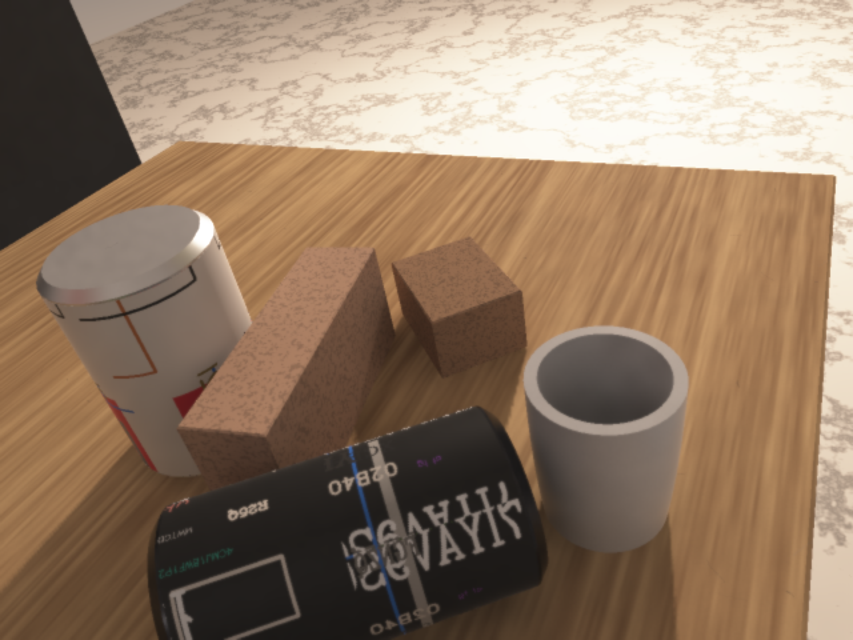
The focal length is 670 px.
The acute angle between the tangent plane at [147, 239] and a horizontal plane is 0 deg.
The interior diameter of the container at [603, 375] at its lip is 4.6 centimeters.
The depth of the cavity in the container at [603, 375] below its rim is 6.5 centimeters.
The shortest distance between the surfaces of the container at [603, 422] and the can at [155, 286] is 13.2 centimeters.
